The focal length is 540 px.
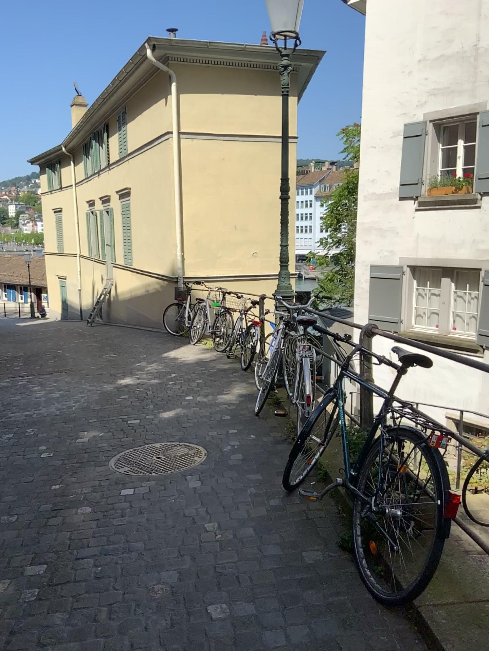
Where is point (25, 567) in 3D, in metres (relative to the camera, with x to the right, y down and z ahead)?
(-1.05, 1.17, 2.60)

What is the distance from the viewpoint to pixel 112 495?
3.35 m

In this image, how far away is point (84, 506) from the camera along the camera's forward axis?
3.23m

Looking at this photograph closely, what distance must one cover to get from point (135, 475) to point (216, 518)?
91 cm

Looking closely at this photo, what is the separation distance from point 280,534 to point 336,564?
38 cm

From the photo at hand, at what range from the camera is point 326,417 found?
135 inches

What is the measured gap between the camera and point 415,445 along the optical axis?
2270 millimetres

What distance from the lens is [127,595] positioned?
2332 millimetres

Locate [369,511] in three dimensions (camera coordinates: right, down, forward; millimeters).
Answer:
(565, 857, 2484)

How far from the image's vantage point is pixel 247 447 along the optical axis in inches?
164

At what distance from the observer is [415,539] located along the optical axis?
254cm

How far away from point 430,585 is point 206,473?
175 centimetres

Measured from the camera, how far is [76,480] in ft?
11.9

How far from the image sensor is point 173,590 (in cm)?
235

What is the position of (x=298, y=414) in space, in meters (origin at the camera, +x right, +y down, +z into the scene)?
(0.42, 0.73, 4.37)

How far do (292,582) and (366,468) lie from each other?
61 cm
